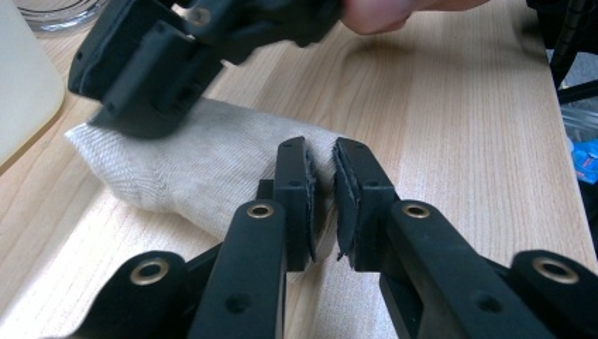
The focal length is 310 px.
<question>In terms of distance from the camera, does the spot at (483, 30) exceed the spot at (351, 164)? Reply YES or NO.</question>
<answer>YES</answer>
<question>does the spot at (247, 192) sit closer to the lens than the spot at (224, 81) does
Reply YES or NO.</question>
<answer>YES</answer>
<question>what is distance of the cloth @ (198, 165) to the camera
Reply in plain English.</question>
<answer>It's about 97 mm away.</answer>
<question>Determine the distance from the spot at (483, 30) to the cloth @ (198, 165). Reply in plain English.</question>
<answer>The distance is about 208 mm.</answer>
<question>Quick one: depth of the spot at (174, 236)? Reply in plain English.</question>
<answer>That's 116 mm.</answer>
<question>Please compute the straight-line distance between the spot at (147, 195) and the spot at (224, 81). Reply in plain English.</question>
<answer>They're about 86 mm apart.</answer>
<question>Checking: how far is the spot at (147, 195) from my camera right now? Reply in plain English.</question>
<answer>About 97 mm from the camera.</answer>
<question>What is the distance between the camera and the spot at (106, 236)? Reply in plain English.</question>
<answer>114 mm from the camera.</answer>
